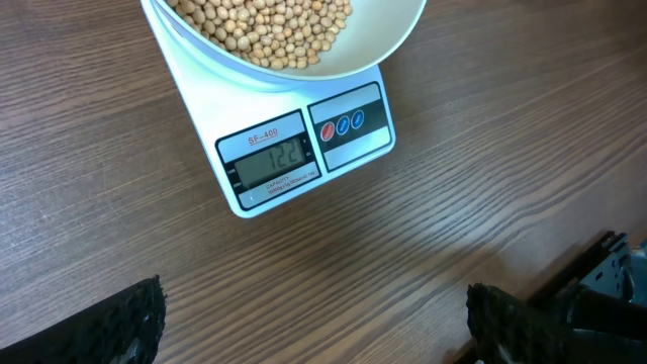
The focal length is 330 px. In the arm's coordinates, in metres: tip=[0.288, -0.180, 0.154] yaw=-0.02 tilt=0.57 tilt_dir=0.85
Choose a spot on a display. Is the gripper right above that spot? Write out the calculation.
Display: pixel (264, 166)
Going straight down, the gripper lands at: (238, 220)
Error right in the picture ≈ 0.016 m
Error up in the picture ≈ 0.041 m
Picture right, in the arm's axes = (cos(yaw), sin(yaw)) = (cos(-0.02), sin(-0.02)) = (1.000, -0.020)
Picture up, in the arm's axes = (-sin(yaw), cos(yaw)) = (0.020, 1.000)
Move = error right * picture right + error up * picture up = 0.016 * (1.000, -0.020) + 0.041 * (0.020, 1.000) = (0.017, 0.041) m
Target = tip + move = (0.288, -0.180) + (0.017, 0.041) = (0.305, -0.139) m
Length of the move = sqrt(0.017^2 + 0.041^2) = 0.044 m
Lined up (within 0.02 m)? 0.044 >= 0.02, so no
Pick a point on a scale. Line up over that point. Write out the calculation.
Scale: pixel (290, 132)
Going straight down, the gripper lands at: (238, 220)
Error right in the picture ≈ 0.035 m
Error up in the picture ≈ 0.067 m
Picture right, in the arm's axes = (cos(yaw), sin(yaw)) = (cos(-0.02), sin(-0.02)) = (1.000, -0.020)
Picture up, in the arm's axes = (-sin(yaw), cos(yaw)) = (0.020, 1.000)
Move = error right * picture right + error up * picture up = 0.035 * (1.000, -0.020) + 0.067 * (0.020, 1.000) = (0.036, 0.066) m
Target = tip + move = (0.288, -0.180) + (0.036, 0.066) = (0.324, -0.114) m
Length of the move = sqrt(0.036^2 + 0.066^2) = 0.075 m
Lined up already (within 0.02 m)? 0.075 >= 0.02, so no
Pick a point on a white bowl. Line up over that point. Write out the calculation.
White bowl: pixel (382, 19)
Going straight down, the gripper lands at: (238, 220)
Error right in the picture ≈ 0.077 m
Error up in the picture ≈ 0.134 m
Picture right, in the arm's axes = (cos(yaw), sin(yaw)) = (cos(-0.02), sin(-0.02)) = (1.000, -0.020)
Picture up, in the arm's axes = (-sin(yaw), cos(yaw)) = (0.020, 1.000)
Move = error right * picture right + error up * picture up = 0.077 * (1.000, -0.020) + 0.134 * (0.020, 1.000) = (0.080, 0.132) m
Target = tip + move = (0.288, -0.180) + (0.080, 0.132) = (0.368, -0.048) m
Length of the move = sqrt(0.080^2 + 0.132^2) = 0.154 m
Lined up already (within 0.02 m)? 0.154 >= 0.02, so no
